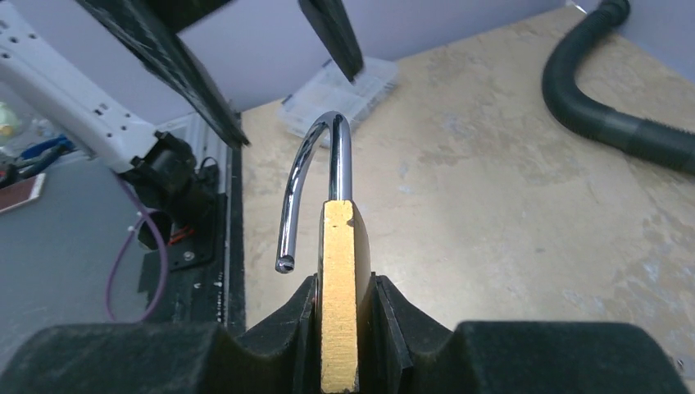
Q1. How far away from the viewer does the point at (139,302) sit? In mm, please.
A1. 497 millimeters from the camera.

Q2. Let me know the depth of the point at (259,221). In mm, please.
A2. Roughly 548 millimeters.

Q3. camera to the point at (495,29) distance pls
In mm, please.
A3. 717 millimeters from the camera.

